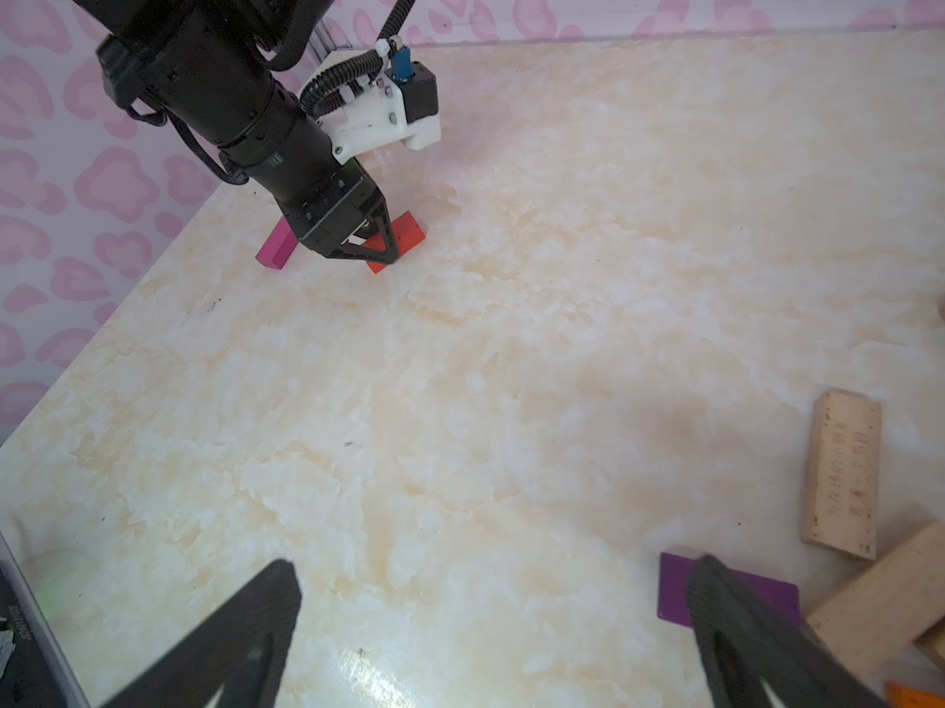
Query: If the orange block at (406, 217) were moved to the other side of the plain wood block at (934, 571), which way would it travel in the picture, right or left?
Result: Right
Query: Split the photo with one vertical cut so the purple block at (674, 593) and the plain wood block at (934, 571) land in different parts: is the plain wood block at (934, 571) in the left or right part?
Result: Right
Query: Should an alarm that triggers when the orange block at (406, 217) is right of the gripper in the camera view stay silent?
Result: Yes
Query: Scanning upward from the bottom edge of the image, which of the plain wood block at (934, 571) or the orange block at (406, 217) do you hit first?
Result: The plain wood block
